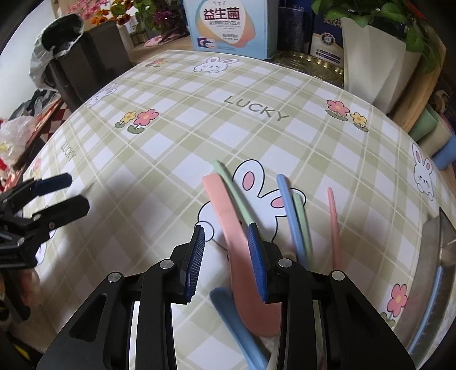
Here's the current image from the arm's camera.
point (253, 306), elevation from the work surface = 2 cm
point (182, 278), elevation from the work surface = 7 cm
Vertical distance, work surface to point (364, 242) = 0 cm
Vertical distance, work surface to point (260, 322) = 2 cm
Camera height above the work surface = 15 cm
